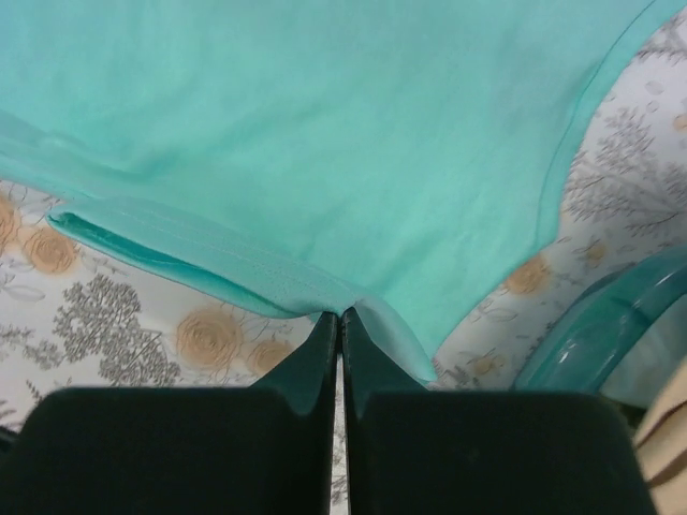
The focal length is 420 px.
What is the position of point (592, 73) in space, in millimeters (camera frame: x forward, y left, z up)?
(259, -154, 117)

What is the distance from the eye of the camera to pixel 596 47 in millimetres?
257

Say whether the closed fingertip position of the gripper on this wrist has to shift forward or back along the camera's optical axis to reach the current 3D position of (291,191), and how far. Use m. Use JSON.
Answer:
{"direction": "forward", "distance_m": 0.101}

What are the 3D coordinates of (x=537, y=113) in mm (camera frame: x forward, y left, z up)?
(260, -120, 93)

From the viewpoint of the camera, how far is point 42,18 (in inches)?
9.00

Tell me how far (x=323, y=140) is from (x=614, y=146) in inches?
7.32

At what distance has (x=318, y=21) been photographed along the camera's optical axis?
241 millimetres

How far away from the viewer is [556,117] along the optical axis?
0.261 m

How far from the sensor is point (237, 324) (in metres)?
0.263

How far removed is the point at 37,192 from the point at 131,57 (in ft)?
0.313

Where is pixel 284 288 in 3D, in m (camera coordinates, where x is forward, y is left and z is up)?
(0.158, 0.022, -0.010)

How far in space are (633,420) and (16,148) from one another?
33.4 centimetres

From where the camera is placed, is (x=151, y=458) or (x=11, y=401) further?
(x=11, y=401)

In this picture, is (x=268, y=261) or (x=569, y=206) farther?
(x=569, y=206)

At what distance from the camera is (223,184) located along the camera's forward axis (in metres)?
0.245

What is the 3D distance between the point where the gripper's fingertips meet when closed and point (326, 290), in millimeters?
16

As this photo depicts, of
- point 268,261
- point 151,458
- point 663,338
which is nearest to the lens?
point 151,458

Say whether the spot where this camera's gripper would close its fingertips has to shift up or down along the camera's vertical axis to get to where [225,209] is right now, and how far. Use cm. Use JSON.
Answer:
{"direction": "up", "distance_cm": 5.0}

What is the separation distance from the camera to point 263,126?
245 mm

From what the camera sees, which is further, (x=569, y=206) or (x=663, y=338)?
(x=569, y=206)

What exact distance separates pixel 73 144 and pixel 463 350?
10.45 inches

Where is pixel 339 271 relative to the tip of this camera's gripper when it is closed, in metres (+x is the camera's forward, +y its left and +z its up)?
(0.106, 0.001, 0.013)

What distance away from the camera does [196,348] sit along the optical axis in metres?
0.263

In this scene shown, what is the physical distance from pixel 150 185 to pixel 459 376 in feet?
0.740

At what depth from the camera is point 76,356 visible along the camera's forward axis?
0.258 metres

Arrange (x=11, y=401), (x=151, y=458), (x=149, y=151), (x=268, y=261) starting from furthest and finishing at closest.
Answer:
(x=11, y=401)
(x=149, y=151)
(x=268, y=261)
(x=151, y=458)

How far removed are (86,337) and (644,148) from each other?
0.372 metres
